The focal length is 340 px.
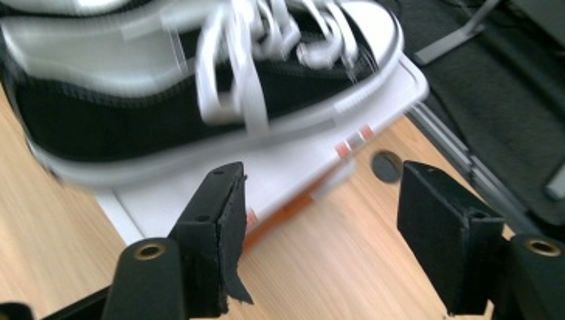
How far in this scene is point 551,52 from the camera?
1728mm

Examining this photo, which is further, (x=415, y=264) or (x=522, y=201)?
(x=522, y=201)

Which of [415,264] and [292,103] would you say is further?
[415,264]

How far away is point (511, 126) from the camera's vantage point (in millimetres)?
1466

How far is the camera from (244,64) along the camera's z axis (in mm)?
167

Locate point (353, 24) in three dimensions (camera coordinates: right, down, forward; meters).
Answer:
(0.048, -0.093, 0.229)

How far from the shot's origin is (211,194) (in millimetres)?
83

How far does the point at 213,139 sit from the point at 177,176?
1.41 inches

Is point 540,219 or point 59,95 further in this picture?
point 540,219

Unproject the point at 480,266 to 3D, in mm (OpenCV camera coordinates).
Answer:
(42, 23, 69)

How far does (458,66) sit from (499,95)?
0.23 meters

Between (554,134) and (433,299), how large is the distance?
157.7 cm

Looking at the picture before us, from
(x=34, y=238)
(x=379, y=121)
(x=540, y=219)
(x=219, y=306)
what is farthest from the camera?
(x=540, y=219)

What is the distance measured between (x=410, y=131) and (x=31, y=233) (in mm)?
463

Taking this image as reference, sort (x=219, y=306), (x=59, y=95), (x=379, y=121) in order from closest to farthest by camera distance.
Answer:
1. (x=219, y=306)
2. (x=59, y=95)
3. (x=379, y=121)

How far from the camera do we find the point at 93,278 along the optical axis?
325 mm

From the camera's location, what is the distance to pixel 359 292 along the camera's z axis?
0.37 metres

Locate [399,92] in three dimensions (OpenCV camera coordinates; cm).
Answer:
(9.2, -5.3, 26.2)

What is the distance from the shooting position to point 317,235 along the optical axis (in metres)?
0.39

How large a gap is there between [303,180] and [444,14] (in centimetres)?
185.6

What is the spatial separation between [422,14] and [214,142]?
1.80 metres

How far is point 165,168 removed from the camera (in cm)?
19.3

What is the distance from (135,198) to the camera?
0.640 ft
